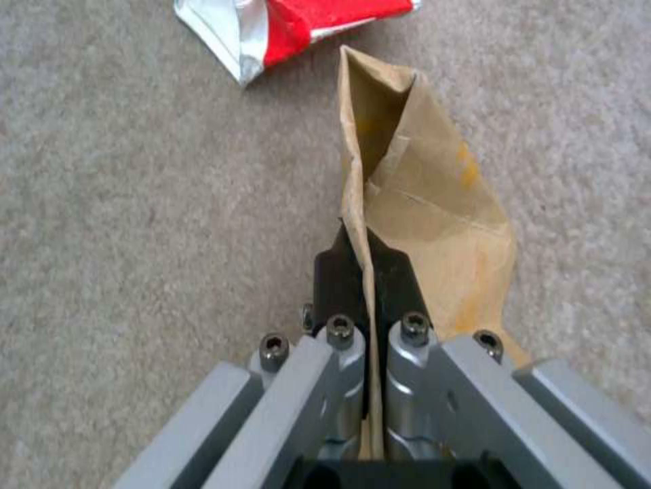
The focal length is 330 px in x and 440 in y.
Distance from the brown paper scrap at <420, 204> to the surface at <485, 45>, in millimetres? I get 101 mm.
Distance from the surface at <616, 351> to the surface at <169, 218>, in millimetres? I get 218 mm.
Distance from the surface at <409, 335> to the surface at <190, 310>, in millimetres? I get 102 mm.
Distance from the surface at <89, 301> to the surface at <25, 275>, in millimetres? I get 31 mm.
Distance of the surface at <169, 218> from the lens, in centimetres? The surface at <169, 218> sits about 15.9 cm away.
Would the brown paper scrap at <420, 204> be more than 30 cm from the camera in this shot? no
